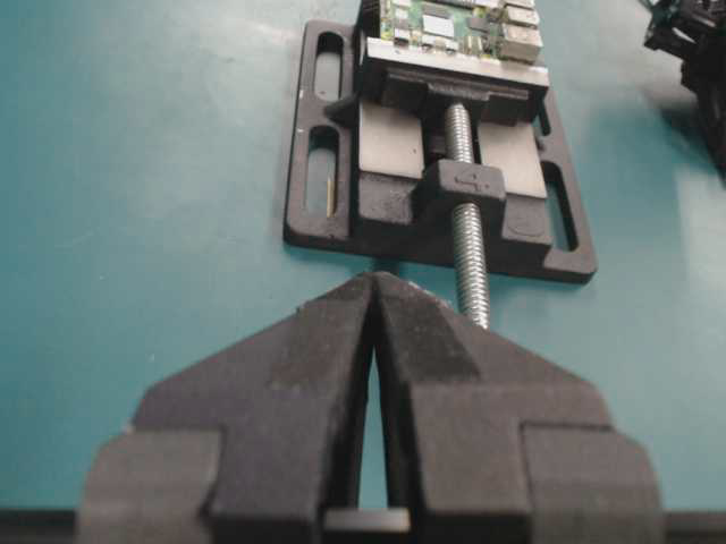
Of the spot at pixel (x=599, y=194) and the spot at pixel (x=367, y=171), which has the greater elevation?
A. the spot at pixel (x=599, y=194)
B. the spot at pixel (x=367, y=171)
B
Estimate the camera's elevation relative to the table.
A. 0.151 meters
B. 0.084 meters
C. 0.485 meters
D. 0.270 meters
D
